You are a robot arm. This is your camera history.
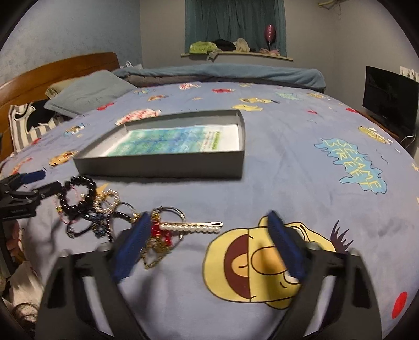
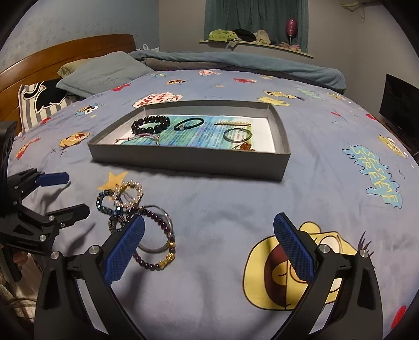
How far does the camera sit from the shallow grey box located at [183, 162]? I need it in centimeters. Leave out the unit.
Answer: 18.1
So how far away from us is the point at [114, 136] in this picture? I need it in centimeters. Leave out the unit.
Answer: 27.2
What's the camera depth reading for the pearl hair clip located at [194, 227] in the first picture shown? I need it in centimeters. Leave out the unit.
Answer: 14.4
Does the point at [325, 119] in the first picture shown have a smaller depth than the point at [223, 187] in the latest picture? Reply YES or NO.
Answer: NO
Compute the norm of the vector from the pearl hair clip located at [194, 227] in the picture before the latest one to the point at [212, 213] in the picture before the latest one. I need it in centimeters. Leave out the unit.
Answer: 2.3
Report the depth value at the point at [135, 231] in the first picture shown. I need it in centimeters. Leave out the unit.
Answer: 8.1
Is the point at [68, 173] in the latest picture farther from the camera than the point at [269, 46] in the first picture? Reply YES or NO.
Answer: NO
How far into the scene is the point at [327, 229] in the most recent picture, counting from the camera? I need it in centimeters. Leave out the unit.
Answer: 11.5
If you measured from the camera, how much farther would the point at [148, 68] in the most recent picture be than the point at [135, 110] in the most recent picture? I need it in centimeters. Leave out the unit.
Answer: 72.8
